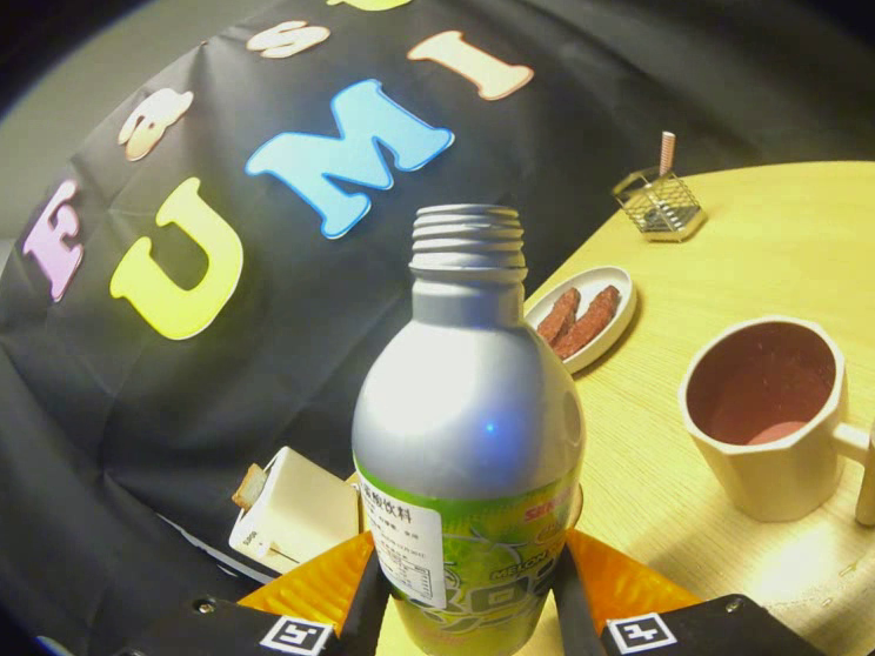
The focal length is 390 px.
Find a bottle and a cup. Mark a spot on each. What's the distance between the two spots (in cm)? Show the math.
Bottle: at (467, 435), depth ~ 8.1 cm
Cup: at (786, 417), depth ~ 18.2 cm
Offset across the image ~ 19.8 cm
Depth offset = 18.2 - 8.1 = 10.1 cm
Total distance = sqrt(offset across the image**2 + depth offset**2) = sqrt(19.8**2 + 10.1**2) = 22.2 cm
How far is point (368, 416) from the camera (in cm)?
9.0
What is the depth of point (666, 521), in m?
0.226
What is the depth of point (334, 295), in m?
0.667
